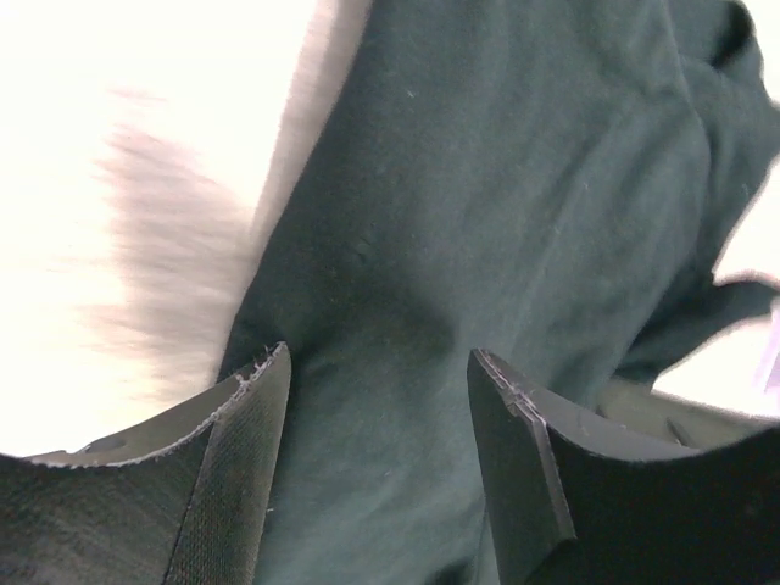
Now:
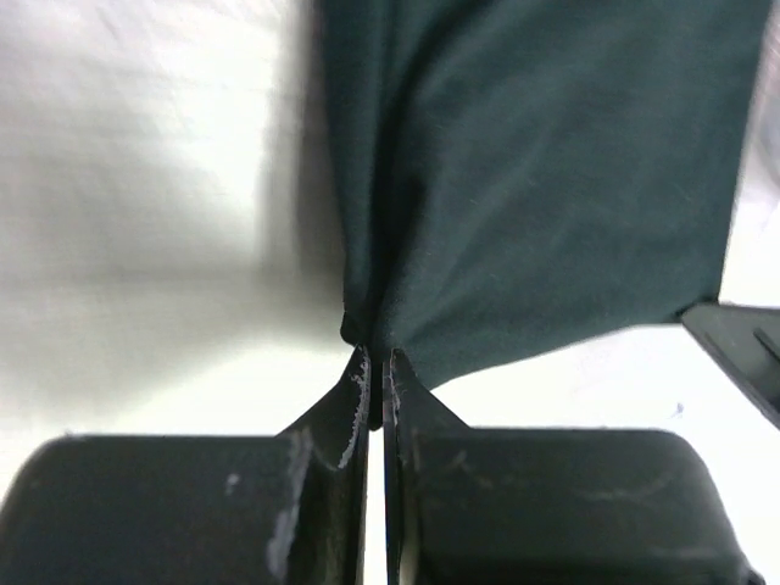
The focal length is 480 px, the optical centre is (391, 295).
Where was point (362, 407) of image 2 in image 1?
on the gripper
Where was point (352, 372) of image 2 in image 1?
on the gripper
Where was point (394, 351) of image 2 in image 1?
on the gripper
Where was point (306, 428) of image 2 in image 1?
on the gripper
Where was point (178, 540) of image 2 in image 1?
on the gripper
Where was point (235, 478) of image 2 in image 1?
on the gripper
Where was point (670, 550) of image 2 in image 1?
on the gripper
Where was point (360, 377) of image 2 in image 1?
on the gripper
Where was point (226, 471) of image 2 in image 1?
on the gripper
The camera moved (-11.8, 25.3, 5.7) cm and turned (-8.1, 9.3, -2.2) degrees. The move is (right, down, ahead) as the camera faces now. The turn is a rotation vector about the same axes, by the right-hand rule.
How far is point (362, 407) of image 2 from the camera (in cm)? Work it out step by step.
Same point in image 1: it moves with the camera, so can't triangulate
Depth by eye ≈ 9.3 cm
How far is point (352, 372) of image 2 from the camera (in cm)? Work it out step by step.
Same point in image 1: it moves with the camera, so can't triangulate
Depth by eye ≈ 11.5 cm
